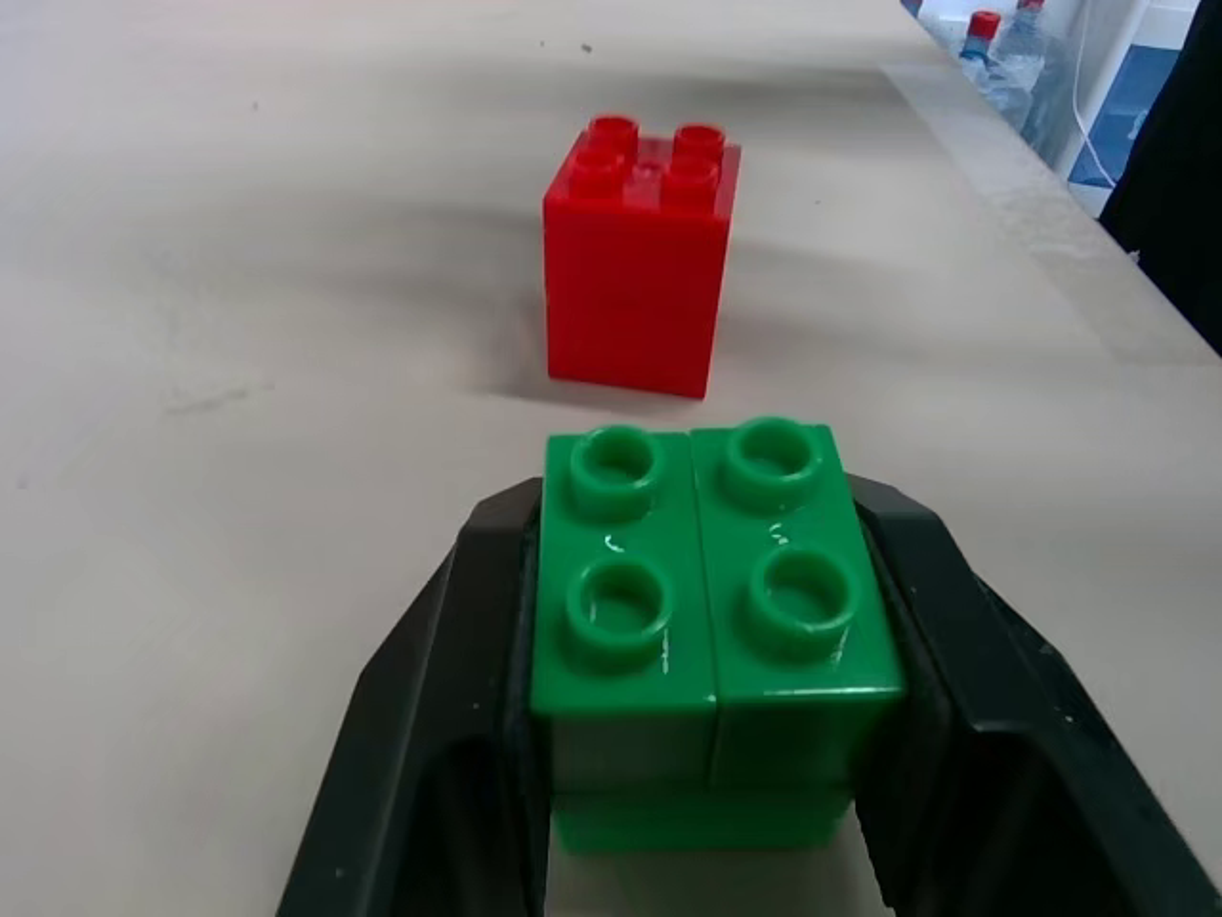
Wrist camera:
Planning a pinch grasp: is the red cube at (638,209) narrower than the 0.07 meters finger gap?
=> yes
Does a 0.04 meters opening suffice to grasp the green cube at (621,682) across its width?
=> yes
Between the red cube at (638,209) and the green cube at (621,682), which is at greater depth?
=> the red cube
